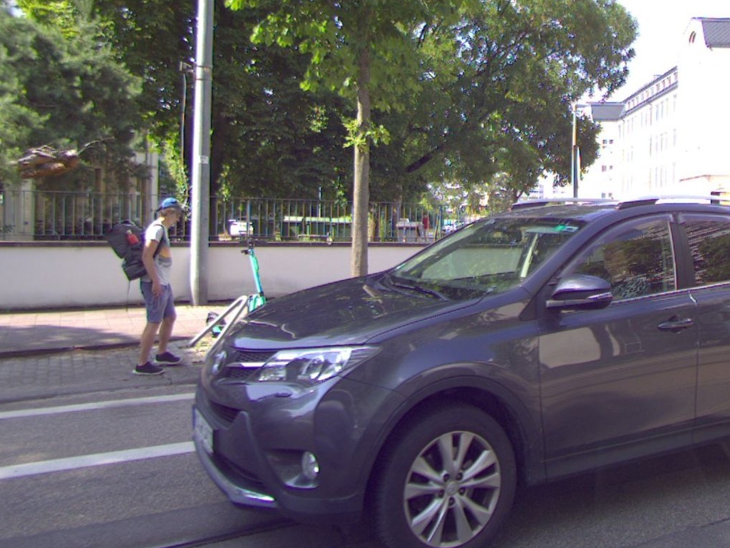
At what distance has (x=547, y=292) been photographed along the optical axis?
3.41 meters

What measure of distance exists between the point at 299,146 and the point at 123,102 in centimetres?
551

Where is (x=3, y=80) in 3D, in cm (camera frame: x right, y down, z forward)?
(-704, -369, 1464)

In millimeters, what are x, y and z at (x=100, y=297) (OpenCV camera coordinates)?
(-4133, 325, 11798)

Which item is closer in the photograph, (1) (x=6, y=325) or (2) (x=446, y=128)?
(1) (x=6, y=325)

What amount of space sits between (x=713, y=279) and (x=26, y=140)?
13.7 meters

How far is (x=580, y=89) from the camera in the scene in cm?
2058

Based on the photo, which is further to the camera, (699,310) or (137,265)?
(137,265)

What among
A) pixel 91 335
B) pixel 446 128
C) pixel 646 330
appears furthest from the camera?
pixel 446 128

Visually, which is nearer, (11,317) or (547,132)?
(11,317)

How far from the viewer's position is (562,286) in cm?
344

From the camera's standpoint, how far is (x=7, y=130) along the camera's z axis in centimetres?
1363

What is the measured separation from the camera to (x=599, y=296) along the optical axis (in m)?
3.29

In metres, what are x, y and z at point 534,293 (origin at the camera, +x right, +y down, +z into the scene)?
(0.84, 0.09, 3.40)

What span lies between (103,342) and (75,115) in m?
9.17

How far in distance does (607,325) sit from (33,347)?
7.18m

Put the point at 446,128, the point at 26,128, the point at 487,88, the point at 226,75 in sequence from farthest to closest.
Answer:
the point at 487,88
the point at 446,128
the point at 226,75
the point at 26,128

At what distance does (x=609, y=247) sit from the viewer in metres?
3.57

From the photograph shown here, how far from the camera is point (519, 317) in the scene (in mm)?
3361

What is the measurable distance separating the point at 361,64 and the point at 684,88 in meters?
64.2

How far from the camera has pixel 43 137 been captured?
1459cm

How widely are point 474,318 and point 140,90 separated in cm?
1711

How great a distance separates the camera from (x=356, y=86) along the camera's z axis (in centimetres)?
877
